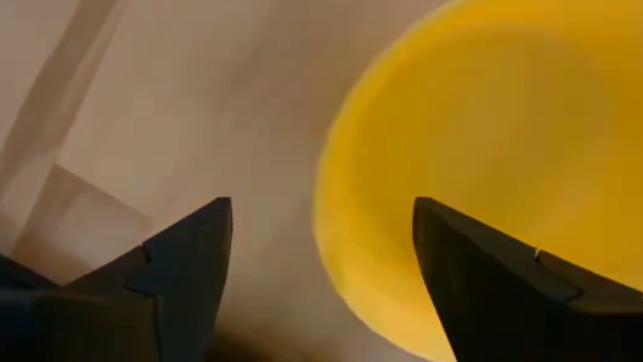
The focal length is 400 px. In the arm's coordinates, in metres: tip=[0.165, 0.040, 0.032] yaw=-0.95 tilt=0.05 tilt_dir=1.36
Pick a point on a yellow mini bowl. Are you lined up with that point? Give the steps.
Yellow mini bowl: at (499, 119)
Where the gripper would land: (304, 152)
Gap right in the picture ≈ 0.070 m
Gap up in the picture ≈ 0.017 m
Picture right, in the arm's axes = (cos(yaw), sin(yaw)) = (cos(-0.95), sin(-0.95)) = (0.582, -0.813)
Picture up, in the arm's axes = (-sin(yaw), cos(yaw)) = (0.813, 0.582)
Move = gap right × picture right + gap up × picture up = 0.070 × (0.582, -0.813) + 0.017 × (0.813, 0.582) = (0.055, -0.047) m
New position = tip + move = (0.165, 0.040) + (0.055, -0.047) = (0.220, -0.007) m
Distance to move = √(0.055² + (-0.047)²) = 0.072 m
Lined up (within 0.02 m)? 0.072 ≥ 0.02, so no
